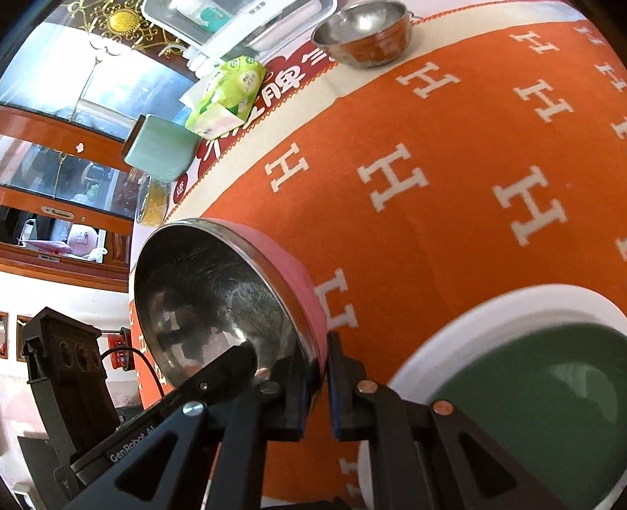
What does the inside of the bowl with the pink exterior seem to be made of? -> Shiny metal
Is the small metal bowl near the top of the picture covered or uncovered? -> Uncovered
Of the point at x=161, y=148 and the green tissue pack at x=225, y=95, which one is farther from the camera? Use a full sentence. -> Of the green tissue pack at x=225, y=95 and the point at x=161, y=148, the camera is farther from the point at x=161, y=148.
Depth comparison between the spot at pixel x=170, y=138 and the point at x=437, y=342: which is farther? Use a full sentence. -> In terms of distance to the camera, between the spot at pixel x=170, y=138 and the point at x=437, y=342 the larger belongs to the spot at pixel x=170, y=138.
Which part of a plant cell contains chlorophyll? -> The chloroplast
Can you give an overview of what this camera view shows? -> A black gripper reaches over a table covered with an orange cloth patterned with pale H shapes, with a pink-sided metal bowl at its jaws. Another metal bowl, a green packet and a large white-rimmed dish with a green inside are also on the table. A wooden cabinet with glass panels stands in the background.
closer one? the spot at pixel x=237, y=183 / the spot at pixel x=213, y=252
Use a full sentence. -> Between the spot at pixel x=213, y=252 and the spot at pixel x=237, y=183, the nearer to the camera turns out to be the spot at pixel x=213, y=252.
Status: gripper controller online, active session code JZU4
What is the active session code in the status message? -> The active session code is JZU4.
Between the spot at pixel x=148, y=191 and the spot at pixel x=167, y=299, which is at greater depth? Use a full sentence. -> From the camera's viewpoint, the farther of the spot at pixel x=148, y=191 and the spot at pixel x=167, y=299 is the spot at pixel x=148, y=191.
